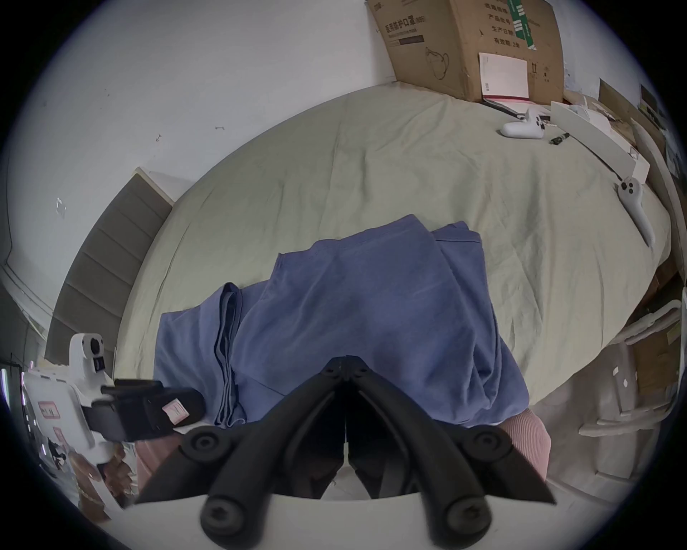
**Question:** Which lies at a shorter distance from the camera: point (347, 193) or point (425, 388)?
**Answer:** point (425, 388)

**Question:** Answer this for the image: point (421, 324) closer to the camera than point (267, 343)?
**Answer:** yes

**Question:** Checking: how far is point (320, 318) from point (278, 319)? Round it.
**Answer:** 5 cm

